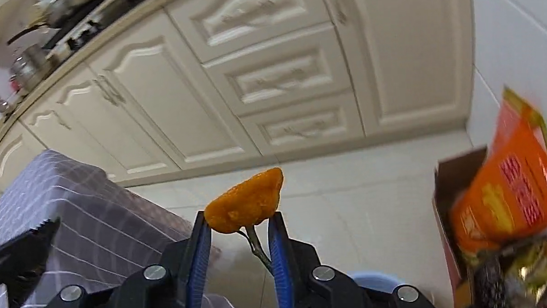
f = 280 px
Query: Give me the depth of the small orange scrap at pixel x=251, y=201. Reply in plain English.
Result: Relative to the camera, the small orange scrap at pixel x=251, y=201 sits at a depth of 108 mm.
Query: will need to grip the small orange scrap at pixel x=251, y=201, how wide is it
Reply in plain English.
Result: The span of the small orange scrap at pixel x=251, y=201 from edge to edge is 17 mm.
Query: Can you estimate how long the small orange scrap at pixel x=251, y=201 is? Reply in plain English.
Result: The length of the small orange scrap at pixel x=251, y=201 is about 35 mm.
